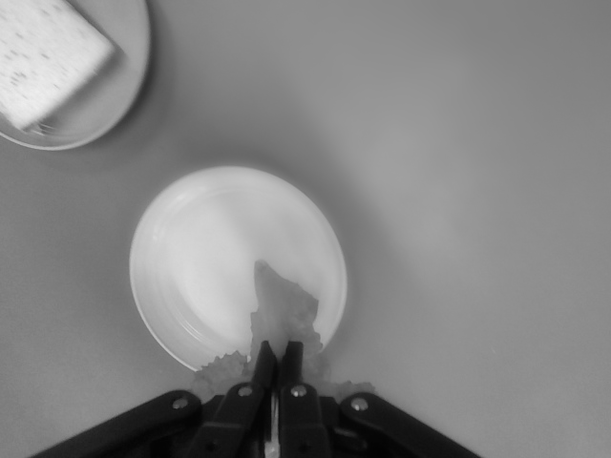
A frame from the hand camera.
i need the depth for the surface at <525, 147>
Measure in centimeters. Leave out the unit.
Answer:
30.6
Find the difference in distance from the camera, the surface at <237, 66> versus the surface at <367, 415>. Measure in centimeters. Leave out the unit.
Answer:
22.0
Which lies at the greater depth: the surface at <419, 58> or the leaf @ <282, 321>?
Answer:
surface at <419, 58>
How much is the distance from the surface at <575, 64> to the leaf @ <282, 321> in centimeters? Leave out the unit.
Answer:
31.2
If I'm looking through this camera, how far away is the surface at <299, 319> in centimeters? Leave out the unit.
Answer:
16.7
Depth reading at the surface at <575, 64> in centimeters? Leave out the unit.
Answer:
29.3
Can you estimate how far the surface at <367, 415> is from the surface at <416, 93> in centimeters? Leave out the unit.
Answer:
27.6
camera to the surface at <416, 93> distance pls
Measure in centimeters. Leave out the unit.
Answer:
31.0
